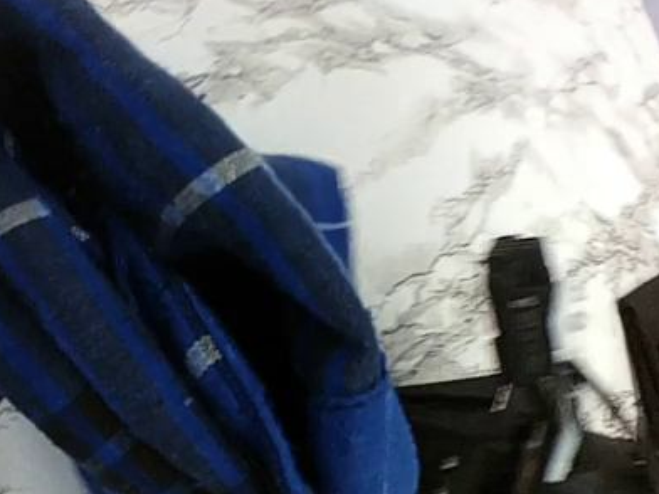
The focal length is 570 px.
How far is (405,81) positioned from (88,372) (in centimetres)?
32.2

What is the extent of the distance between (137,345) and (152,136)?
2.9 centimetres

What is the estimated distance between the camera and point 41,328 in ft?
0.235

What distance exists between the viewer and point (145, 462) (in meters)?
0.078

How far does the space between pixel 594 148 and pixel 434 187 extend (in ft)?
0.675

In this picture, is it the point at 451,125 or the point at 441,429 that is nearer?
the point at 441,429

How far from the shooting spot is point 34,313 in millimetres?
70

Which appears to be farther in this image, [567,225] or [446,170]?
[567,225]

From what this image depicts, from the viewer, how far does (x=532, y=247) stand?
0.197m

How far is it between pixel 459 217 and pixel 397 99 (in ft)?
0.276

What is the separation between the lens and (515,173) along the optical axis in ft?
1.286

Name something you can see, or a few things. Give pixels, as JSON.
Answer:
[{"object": "plaid cloth", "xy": [116, 298]}]

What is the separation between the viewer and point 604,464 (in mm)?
202

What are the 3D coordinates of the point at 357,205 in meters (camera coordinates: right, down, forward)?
(0.015, -0.023, 0.316)

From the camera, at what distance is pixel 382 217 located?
0.323 metres

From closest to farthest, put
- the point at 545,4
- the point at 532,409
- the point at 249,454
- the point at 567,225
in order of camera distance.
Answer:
1. the point at 249,454
2. the point at 532,409
3. the point at 567,225
4. the point at 545,4

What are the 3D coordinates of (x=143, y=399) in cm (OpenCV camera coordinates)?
(-2.6, 2.1, 7.4)

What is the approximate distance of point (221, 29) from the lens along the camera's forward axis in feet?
0.972
